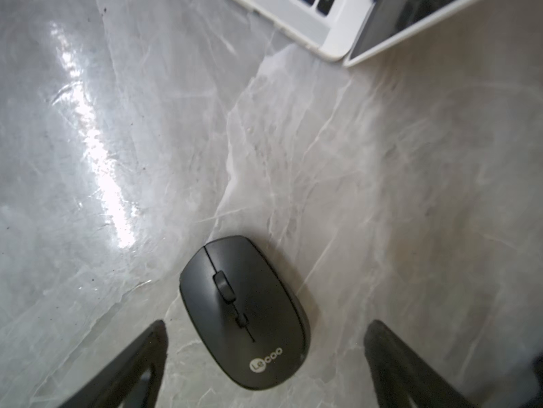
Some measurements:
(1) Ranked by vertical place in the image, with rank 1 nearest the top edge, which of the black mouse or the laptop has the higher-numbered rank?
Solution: the black mouse
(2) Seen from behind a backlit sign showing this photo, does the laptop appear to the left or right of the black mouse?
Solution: left
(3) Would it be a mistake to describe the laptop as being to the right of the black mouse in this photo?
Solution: no
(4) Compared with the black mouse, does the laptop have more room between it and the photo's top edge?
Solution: no
